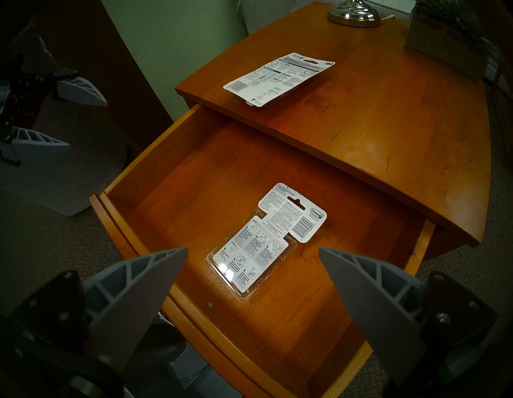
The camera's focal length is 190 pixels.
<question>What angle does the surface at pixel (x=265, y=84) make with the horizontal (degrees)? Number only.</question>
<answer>7</answer>
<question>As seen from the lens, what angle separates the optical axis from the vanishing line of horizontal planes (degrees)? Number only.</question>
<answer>62</answer>
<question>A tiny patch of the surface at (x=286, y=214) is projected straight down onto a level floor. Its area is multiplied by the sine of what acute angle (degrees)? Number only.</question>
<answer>88</answer>
